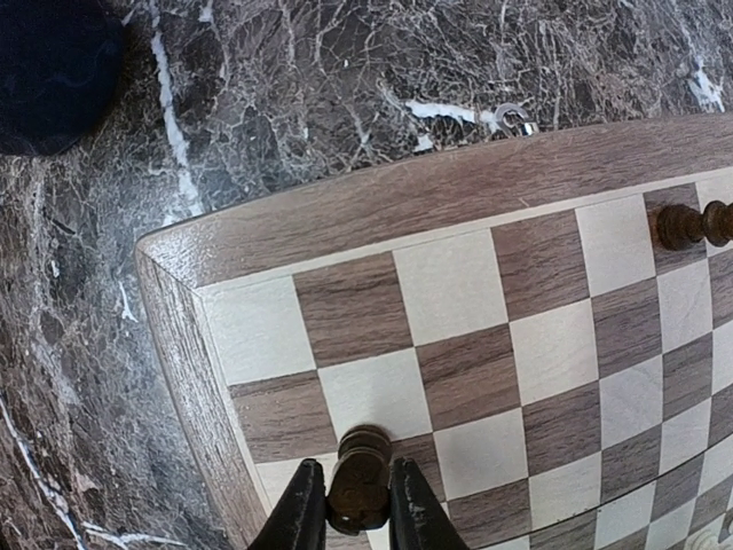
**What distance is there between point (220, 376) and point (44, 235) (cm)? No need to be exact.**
12 centimeters

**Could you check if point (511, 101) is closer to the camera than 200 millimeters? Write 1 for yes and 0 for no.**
1

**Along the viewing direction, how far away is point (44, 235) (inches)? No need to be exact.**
6 inches

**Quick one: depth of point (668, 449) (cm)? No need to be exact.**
12 centimeters

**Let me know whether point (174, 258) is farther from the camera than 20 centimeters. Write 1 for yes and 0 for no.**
0

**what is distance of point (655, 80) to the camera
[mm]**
129 millimeters

